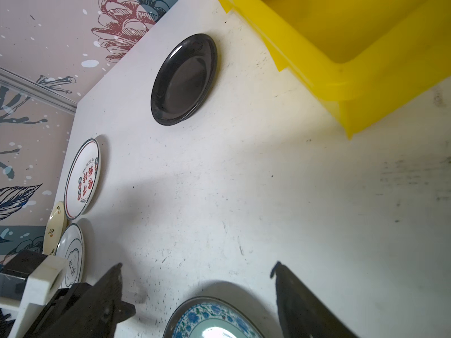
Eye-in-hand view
Where does the yellow plastic bin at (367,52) sit laterally compared with the fingertips?
Close to 7.5cm right.
What lateral and vertical jog brings the TCP onto the line toward the black plate at (185,75)?
Translate 1.8cm left and 7.1cm up.
Please estimate how far the yellow plastic bin lies ahead of the gripper tips along its pointing axis.
About 3.3cm, forward only.
How far forward of the tool tip is the black plate at (185,75), along the tool axis?
About 29.7cm along the axis.
